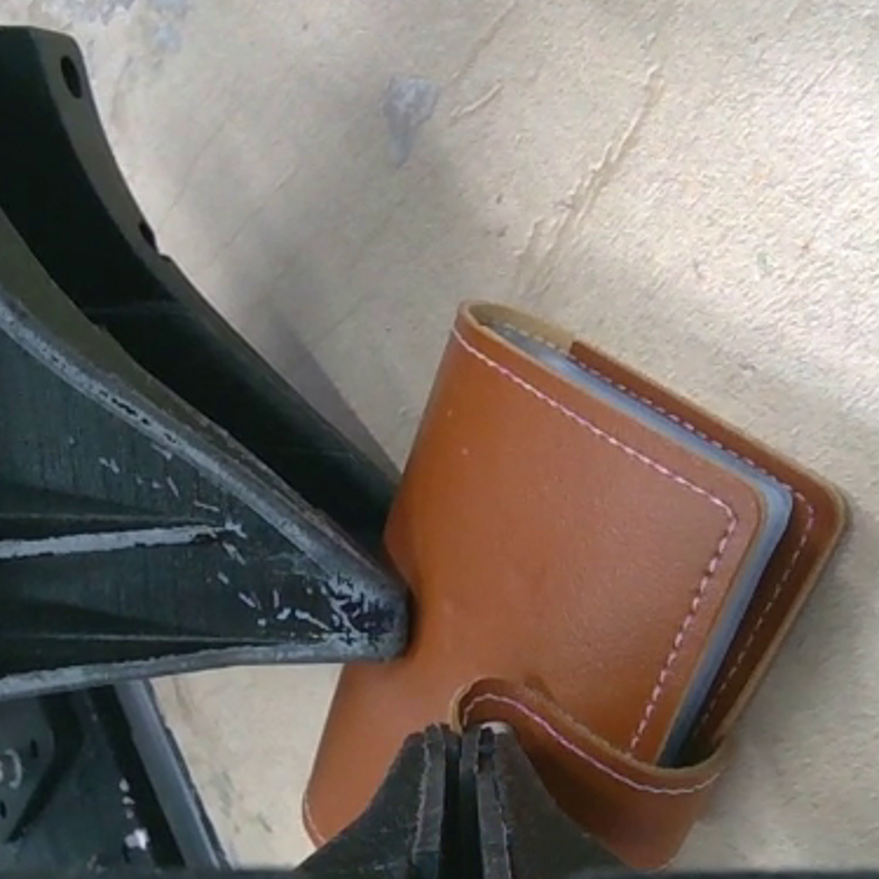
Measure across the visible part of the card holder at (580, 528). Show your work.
Real size ≈ 6.3 cm
Edge pixels: (399, 569), (750, 695)
Apparent size = √((750 - 399)² + (695 - 569)²) = 373 px
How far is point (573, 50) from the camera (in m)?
0.18
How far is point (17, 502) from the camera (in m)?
0.16
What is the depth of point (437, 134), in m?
0.20
